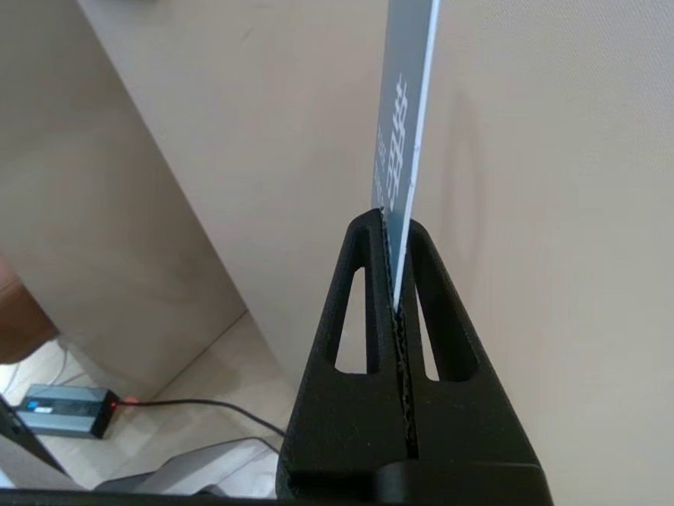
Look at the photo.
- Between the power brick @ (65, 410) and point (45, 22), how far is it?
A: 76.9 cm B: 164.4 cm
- A
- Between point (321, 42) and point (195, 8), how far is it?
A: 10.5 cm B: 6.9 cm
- A
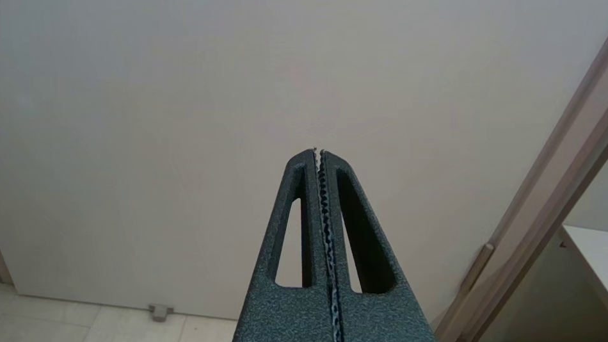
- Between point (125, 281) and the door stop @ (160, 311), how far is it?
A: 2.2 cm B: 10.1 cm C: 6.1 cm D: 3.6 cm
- B
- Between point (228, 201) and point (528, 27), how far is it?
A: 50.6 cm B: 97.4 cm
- A
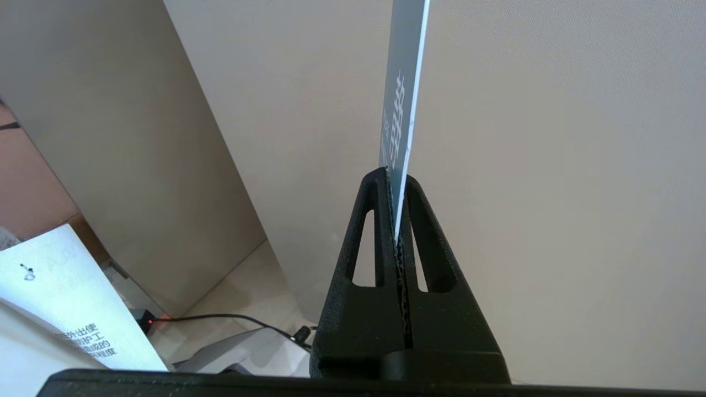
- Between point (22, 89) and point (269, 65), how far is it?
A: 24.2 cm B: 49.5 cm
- B
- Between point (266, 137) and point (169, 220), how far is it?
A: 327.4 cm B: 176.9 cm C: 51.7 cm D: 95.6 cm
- C
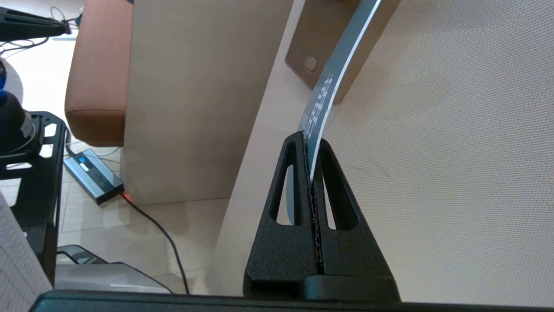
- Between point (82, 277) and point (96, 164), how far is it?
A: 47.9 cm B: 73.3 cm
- A
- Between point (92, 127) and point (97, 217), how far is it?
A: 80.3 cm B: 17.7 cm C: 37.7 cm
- C
